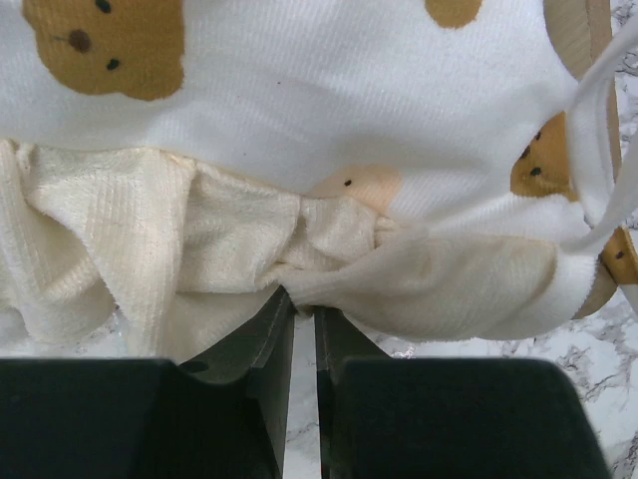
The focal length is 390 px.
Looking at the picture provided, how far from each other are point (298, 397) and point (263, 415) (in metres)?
0.190

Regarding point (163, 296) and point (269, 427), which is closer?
point (269, 427)

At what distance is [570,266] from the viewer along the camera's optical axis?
115 millimetres

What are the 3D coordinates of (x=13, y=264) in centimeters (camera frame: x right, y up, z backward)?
(-9.3, -0.6, -11.6)

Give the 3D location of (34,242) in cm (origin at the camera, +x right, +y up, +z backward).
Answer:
(-8.8, 0.0, -11.8)

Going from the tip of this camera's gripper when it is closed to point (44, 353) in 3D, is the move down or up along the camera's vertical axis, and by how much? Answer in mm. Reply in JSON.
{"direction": "down", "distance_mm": 42}

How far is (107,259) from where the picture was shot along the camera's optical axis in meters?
0.112

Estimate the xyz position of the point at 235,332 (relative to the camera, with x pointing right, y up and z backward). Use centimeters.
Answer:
(-2.1, -2.2, -9.6)

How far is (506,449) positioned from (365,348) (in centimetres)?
5.8

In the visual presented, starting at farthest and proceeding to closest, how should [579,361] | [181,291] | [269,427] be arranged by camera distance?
1. [579,361]
2. [181,291]
3. [269,427]

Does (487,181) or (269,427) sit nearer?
(269,427)

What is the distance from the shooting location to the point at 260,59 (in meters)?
0.092

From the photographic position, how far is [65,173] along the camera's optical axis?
0.116 meters

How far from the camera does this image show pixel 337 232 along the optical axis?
0.121 meters

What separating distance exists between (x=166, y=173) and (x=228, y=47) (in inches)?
1.70

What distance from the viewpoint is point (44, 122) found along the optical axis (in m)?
0.102

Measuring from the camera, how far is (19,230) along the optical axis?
11.4 cm

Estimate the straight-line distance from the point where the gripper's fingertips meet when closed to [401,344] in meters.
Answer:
0.152

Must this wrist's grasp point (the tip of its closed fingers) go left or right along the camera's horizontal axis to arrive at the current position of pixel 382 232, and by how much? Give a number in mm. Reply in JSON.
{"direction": "right", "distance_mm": 25}

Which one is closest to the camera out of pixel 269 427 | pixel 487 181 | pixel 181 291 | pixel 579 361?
pixel 269 427

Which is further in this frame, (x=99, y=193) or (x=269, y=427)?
(x=99, y=193)

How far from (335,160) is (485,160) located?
0.041 metres

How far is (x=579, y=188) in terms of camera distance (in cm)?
11.4

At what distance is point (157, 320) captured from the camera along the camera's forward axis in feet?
0.400

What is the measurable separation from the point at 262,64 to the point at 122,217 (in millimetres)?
61

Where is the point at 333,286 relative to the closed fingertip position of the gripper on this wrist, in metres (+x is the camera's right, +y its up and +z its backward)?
(0.010, 0.005, 0.025)

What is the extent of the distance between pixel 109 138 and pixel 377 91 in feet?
0.252
